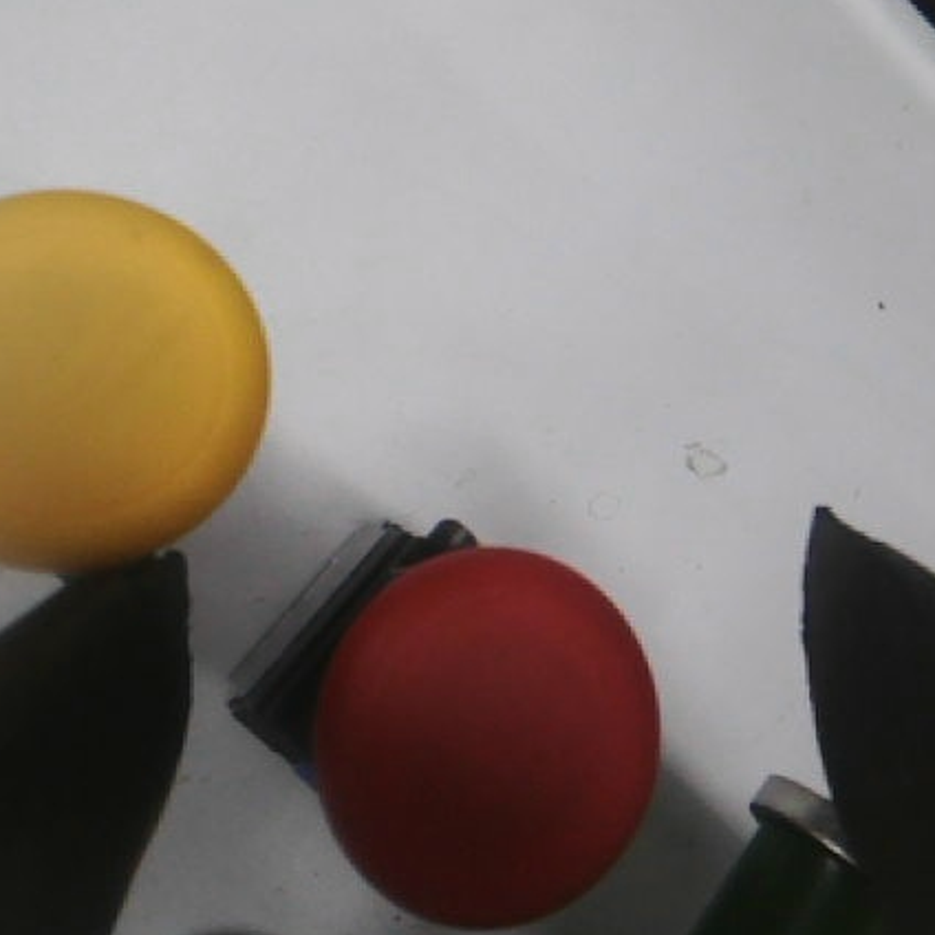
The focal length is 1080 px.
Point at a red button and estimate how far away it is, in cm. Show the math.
Pixel: (486, 739)
Edges: (358, 868), (616, 611)
Size in the image = sqrt((616 - 358)**2 + (868 - 611)**2) = 364 px
Physical size ~ 3.8 cm
Depth = focal length * physical size / size in the image = 1080 * 3.8 / 364 = 11.3 cm
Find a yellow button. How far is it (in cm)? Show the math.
Pixel: (65, 353)
Edges: (62, 192), (62, 572)
Size in the image = 572 - 192 = 380 px
Physical size ~ 3.8 cm
Depth = focal length * physical size / size in the image = 1080 * 3.8 / 380 = 10.8 cm
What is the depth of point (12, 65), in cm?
18.2
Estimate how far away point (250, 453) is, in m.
0.11
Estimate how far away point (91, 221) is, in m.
0.11
